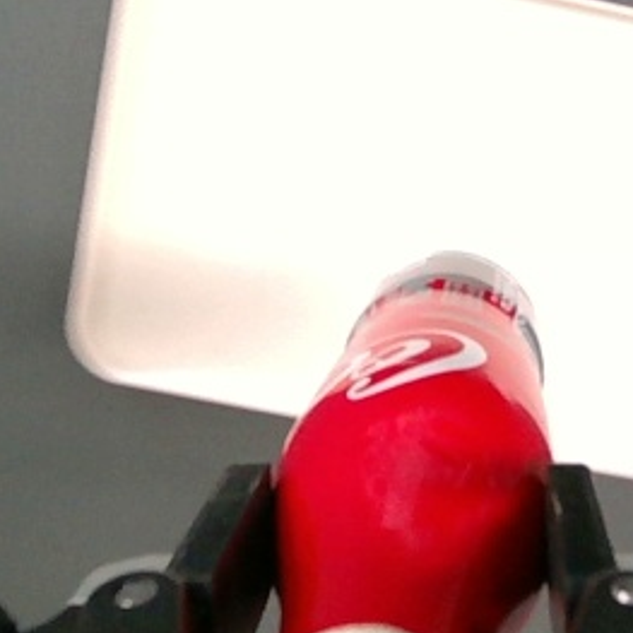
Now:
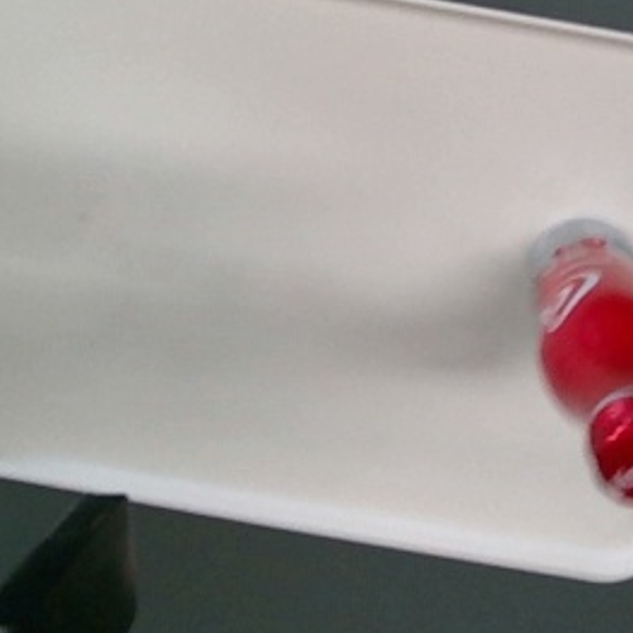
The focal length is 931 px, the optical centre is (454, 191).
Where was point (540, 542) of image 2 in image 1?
[598, 447]
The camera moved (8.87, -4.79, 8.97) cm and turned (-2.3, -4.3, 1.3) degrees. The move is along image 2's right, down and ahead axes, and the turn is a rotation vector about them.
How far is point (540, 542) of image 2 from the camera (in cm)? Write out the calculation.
Match in image 1: (598, 447)
Lens distortion: small
With the camera's turn undone = (598, 447) rotated by (2.3, 4.3, -1.3) degrees = (674, 407)
Disparity in y = 407 - 542 = -135 px
Pixels from centre = 407 - 191 = 216 px
Depth = (focal length · move down - pixels from centre · move ahead) / disparity = (931 · (-4.79) - 216 · 8.97) / (-135) = (-4459.49 - 1937.52) / (-135) = -6397.01 / (-135) = 47.4 cm
